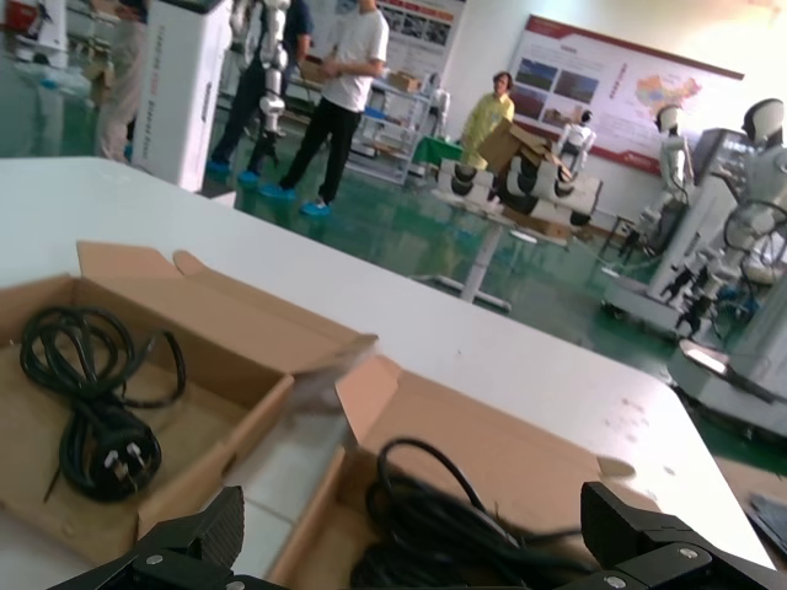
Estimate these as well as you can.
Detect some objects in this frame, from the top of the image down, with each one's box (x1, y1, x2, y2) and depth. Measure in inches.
1. wall poster board: [306, 0, 465, 79]; 184.3 in
2. wall poster board: [512, 16, 744, 173]; 179.9 in
3. open cardboard box: [386, 71, 421, 93]; 178.7 in
4. white metal shelf: [350, 81, 432, 184]; 185.6 in
5. open cardboard box: [478, 119, 572, 178]; 67.0 in
6. open cardboard box: [0, 243, 375, 563]; 17.1 in
7. coiled black power cable: [20, 307, 187, 502]; 14.7 in
8. open cardboard box: [266, 356, 658, 590]; 16.2 in
9. coiled black power cable: [350, 438, 595, 590]; 12.7 in

